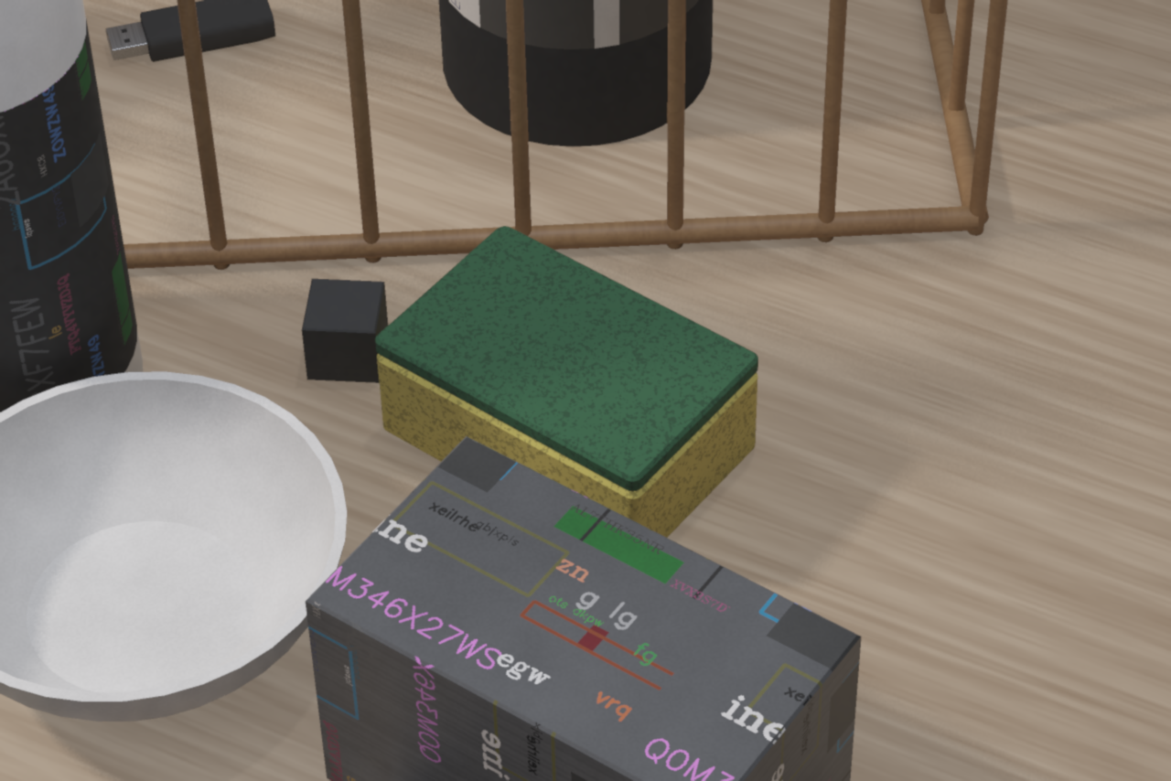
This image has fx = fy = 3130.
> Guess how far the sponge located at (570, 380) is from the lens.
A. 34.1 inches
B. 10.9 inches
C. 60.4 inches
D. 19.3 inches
A.
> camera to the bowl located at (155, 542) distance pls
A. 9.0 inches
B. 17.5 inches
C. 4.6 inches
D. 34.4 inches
D.
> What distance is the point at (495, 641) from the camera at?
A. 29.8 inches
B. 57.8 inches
A.
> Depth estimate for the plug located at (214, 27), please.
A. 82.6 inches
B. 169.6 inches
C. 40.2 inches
C.
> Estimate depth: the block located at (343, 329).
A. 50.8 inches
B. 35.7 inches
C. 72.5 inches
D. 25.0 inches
B.
